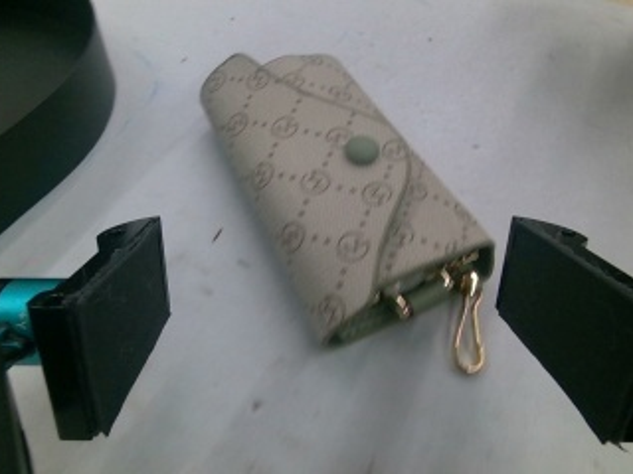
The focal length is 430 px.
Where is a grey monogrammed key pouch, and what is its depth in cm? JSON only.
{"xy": [376, 236], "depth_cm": 11.5}
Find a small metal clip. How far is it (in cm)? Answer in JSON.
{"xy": [471, 281], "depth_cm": 13.1}
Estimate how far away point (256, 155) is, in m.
0.137
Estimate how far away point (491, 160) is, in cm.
17.6
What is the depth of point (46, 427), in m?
0.109
